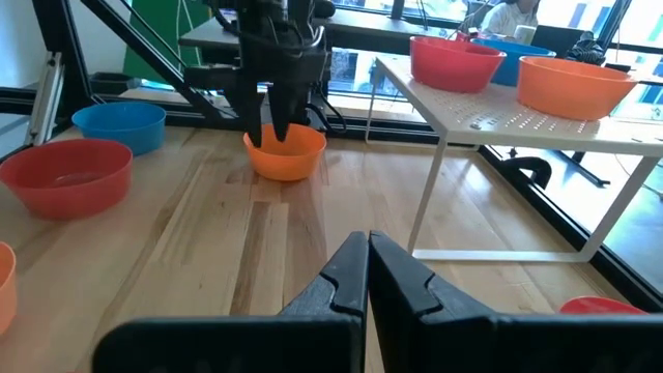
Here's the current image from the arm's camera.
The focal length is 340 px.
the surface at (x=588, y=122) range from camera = 0.357 metres
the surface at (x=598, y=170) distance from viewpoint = 2.635 metres
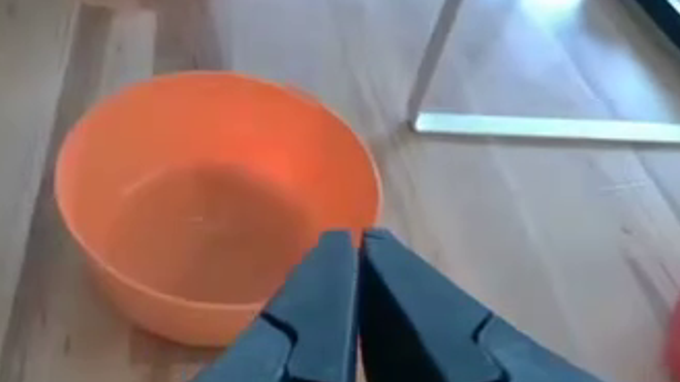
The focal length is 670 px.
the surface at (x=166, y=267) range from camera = 0.263 metres
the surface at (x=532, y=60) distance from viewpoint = 0.431 metres
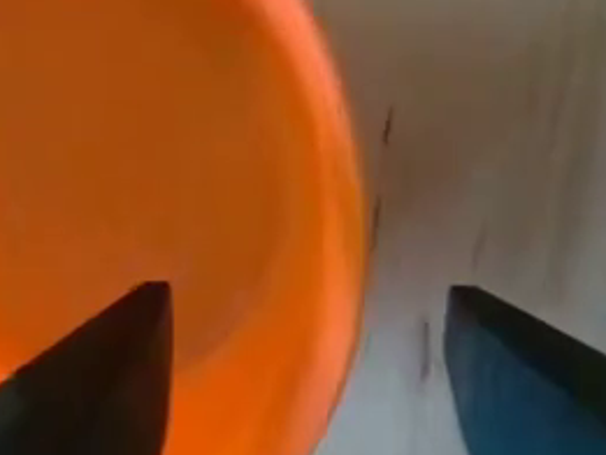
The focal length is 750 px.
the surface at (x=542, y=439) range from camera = 0.081 metres
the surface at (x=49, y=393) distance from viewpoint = 0.069 metres
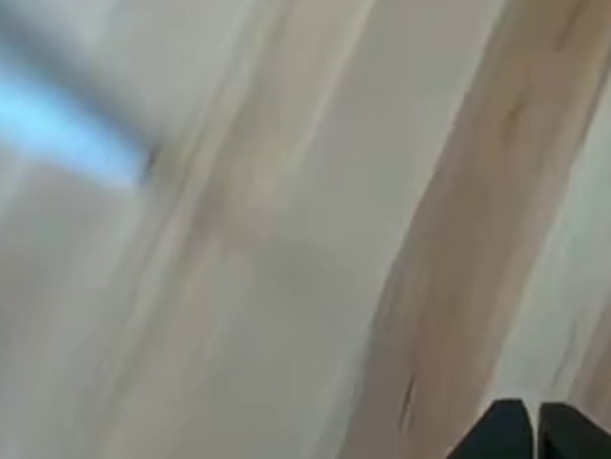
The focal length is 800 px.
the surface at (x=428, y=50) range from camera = 0.288 metres
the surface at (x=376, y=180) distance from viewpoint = 0.278 metres
